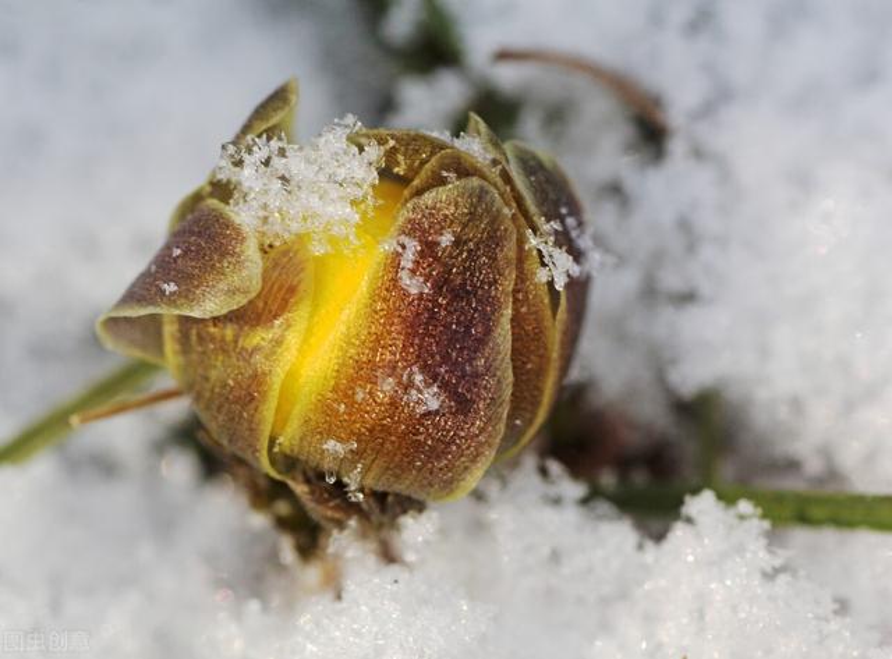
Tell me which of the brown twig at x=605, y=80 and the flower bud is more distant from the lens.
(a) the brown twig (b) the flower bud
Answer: (a)
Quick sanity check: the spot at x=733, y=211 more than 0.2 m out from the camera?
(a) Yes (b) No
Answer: (b)
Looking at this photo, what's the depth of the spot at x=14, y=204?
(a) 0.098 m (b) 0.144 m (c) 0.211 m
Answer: (a)
